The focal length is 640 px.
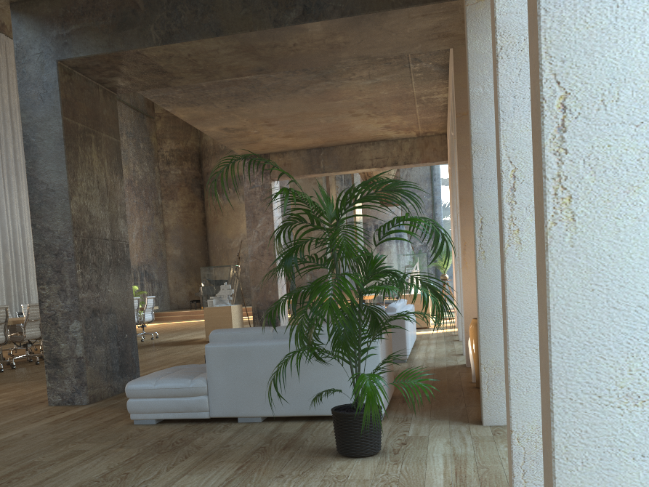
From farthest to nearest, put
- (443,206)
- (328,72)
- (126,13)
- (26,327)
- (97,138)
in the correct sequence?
(443,206)
(26,327)
(328,72)
(97,138)
(126,13)

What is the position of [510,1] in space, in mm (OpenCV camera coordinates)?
(660, -847, 2443)

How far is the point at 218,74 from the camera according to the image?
6925 millimetres

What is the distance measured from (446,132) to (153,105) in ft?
62.9

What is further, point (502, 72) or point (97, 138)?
point (97, 138)

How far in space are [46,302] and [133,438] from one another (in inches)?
91.5

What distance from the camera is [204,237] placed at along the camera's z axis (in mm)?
29875

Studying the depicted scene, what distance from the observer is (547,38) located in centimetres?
147

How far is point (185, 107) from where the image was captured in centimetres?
1009

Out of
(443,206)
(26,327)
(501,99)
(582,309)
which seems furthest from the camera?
(443,206)

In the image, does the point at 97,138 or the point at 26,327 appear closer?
the point at 97,138

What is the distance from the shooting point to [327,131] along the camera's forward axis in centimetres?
1231

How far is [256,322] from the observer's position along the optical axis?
13.7m

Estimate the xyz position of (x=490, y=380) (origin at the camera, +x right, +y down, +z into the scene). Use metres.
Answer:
(1.11, 0.92, 4.23)

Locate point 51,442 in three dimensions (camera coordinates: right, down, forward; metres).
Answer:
(-1.99, 1.43, 4.44)

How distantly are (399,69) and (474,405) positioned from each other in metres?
5.49

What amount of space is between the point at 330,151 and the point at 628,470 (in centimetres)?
1244

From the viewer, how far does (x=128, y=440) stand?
14.4ft

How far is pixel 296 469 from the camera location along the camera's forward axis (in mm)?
3410

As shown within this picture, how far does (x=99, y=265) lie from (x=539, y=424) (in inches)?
206

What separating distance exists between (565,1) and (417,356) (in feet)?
23.7

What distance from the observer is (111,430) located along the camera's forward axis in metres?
4.74

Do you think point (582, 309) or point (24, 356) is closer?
point (582, 309)
